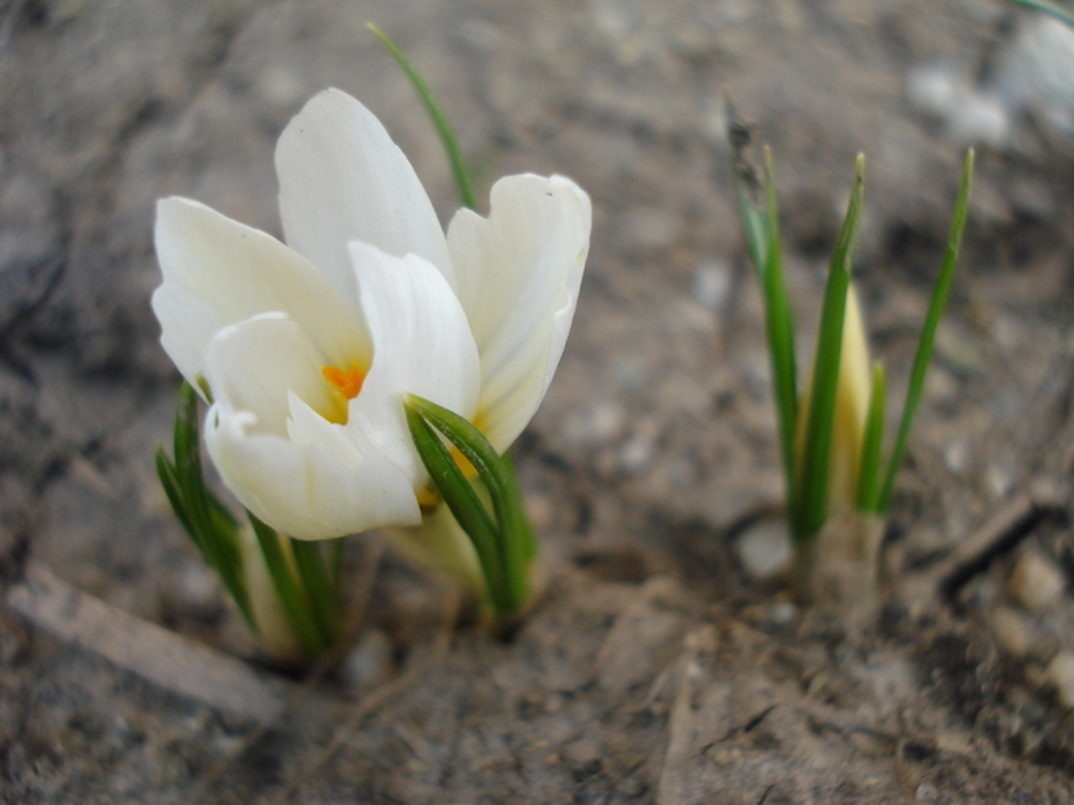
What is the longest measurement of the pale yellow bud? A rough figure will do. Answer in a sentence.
A ruler laid along the pale yellow bud would read about 3 cm.

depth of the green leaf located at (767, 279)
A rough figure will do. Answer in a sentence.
The green leaf located at (767, 279) is at a depth of 17 cm.

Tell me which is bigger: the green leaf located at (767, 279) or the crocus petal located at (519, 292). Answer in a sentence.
Size-wise, of the green leaf located at (767, 279) and the crocus petal located at (519, 292), the bigger one is the green leaf.

